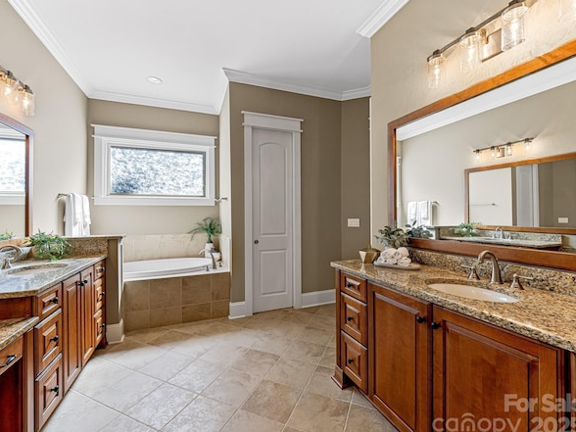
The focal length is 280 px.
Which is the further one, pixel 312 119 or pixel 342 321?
pixel 312 119

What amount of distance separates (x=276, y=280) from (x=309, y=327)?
740 millimetres

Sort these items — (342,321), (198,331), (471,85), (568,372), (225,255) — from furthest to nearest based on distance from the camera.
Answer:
(225,255) > (198,331) > (342,321) > (471,85) > (568,372)

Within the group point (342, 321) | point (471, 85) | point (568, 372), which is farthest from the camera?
point (342, 321)

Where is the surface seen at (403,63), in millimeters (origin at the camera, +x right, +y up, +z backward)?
(866, 1148, -2064)

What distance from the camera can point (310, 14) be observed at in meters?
2.25

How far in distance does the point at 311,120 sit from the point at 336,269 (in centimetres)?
229

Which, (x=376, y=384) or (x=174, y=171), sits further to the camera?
(x=174, y=171)

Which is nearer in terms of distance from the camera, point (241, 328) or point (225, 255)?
point (241, 328)

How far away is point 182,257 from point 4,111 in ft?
8.53

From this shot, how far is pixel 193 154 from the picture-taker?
14.1 ft

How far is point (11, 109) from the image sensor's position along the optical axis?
2.07 m

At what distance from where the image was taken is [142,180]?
4056 mm

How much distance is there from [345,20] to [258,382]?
296 centimetres

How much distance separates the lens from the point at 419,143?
1.98 m

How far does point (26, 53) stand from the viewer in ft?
7.50

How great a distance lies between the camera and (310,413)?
168 cm

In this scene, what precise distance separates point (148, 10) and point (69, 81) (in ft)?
5.18

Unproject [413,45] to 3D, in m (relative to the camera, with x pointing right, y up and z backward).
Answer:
(0.90, 1.22, -1.97)

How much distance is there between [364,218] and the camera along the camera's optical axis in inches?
146

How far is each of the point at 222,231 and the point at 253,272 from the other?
91cm

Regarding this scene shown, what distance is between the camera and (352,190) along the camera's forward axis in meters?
3.73

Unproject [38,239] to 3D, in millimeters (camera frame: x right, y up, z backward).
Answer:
(-1995, -189, -2238)
